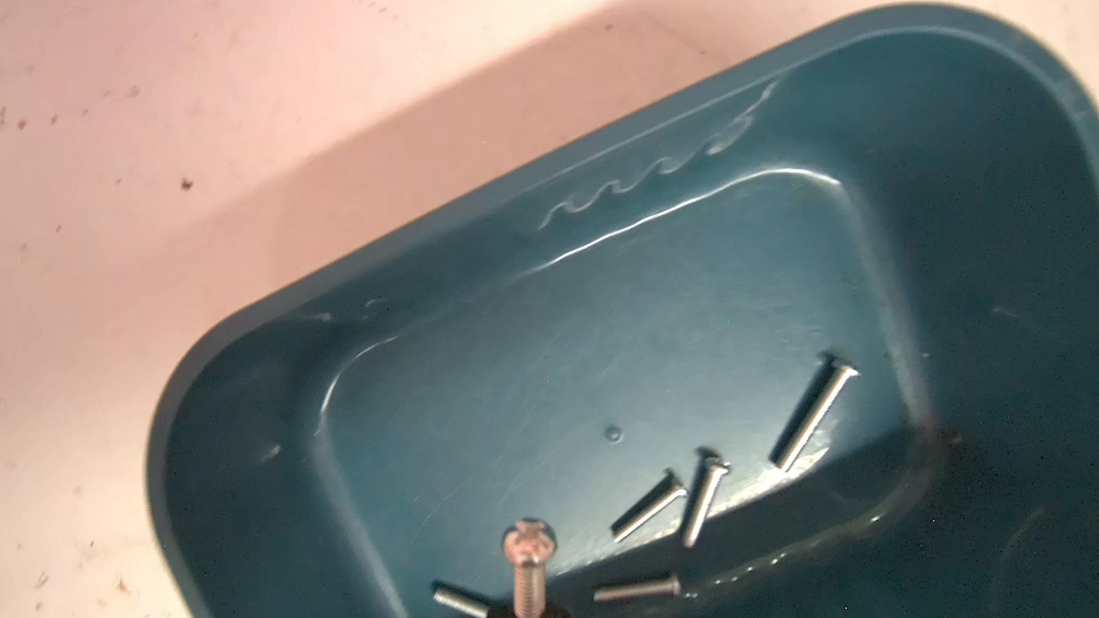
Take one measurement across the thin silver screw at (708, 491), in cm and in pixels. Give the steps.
Actual size ~ 3.5 cm
Opposite edges: (693, 546), (718, 456)
Size in the image = sqrt((718 - 693)**2 + (546 - 456)**2) = 93 px
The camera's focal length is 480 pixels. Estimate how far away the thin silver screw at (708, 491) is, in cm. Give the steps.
Depth = focal length * actual size / size in the image = 480 * 3.5 / 93 = 18.1 cm
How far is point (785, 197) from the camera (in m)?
0.170
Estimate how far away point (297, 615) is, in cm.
16.6
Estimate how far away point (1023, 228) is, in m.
0.129
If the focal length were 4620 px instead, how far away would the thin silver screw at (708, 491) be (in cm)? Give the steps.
Depth = focal length * actual size / size in the image = 4620 * 3.5 / 93 = 173.9 cm
